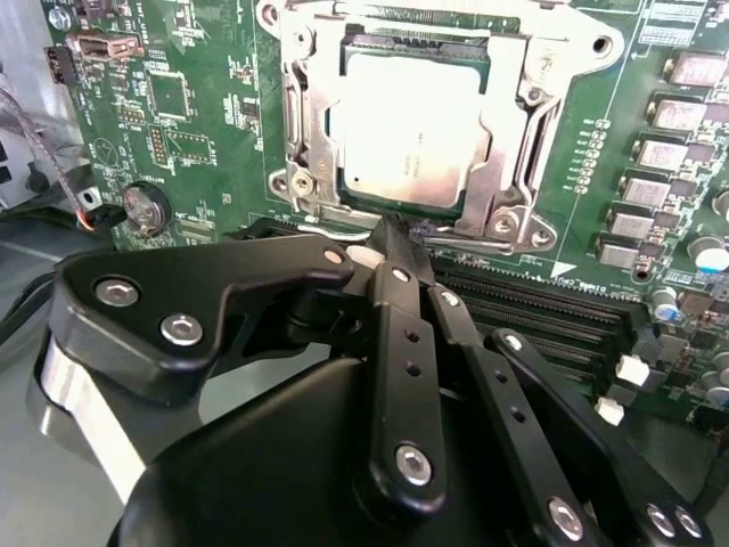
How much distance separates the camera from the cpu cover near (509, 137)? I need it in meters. Its depth is about 0.127 meters.
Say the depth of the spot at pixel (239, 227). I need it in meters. It's about 0.187 meters away.
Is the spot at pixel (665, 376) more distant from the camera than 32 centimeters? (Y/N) N
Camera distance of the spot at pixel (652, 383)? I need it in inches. 6.0 inches from the camera.
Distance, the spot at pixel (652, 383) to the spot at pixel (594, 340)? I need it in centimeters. It's about 2.4 centimeters.
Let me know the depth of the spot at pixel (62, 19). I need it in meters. Close to 0.161 meters.
